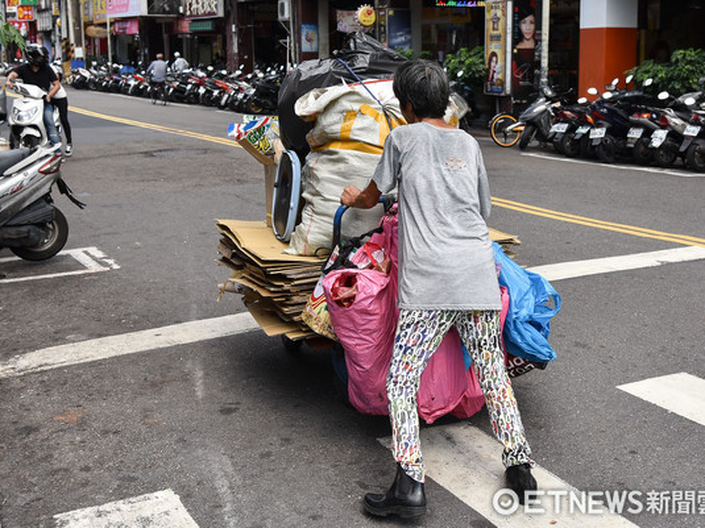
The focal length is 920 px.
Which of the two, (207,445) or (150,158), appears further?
(150,158)

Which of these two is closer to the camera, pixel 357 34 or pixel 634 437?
pixel 634 437

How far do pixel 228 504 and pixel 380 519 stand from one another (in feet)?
2.00

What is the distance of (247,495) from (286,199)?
1836mm

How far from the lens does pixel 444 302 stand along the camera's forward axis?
3.52 meters

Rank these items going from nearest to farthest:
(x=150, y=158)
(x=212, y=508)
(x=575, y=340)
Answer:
(x=212, y=508) → (x=575, y=340) → (x=150, y=158)

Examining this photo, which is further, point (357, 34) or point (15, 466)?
point (357, 34)

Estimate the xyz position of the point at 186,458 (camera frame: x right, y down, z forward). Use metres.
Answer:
(-0.74, 0.86, 4.09)

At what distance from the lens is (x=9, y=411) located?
468 cm

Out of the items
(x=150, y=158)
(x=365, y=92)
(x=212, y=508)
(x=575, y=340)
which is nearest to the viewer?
(x=212, y=508)

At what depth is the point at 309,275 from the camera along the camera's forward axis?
457cm

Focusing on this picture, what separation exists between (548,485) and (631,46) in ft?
53.2

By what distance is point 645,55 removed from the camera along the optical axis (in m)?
19.3

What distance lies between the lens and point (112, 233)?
30.1 feet

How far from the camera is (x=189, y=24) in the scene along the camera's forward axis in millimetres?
39578

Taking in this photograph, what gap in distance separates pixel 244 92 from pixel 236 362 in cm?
2137

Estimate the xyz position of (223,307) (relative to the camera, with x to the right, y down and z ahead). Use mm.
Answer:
(-912, 307, 6513)

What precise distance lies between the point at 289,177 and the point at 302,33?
87.8ft

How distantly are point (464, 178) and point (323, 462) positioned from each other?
4.59 ft

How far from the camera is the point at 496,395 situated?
3.71 m

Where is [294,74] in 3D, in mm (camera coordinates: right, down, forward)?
(-318, -1039, 5058)

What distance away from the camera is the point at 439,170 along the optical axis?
11.7 ft

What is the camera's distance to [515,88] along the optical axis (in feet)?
64.2
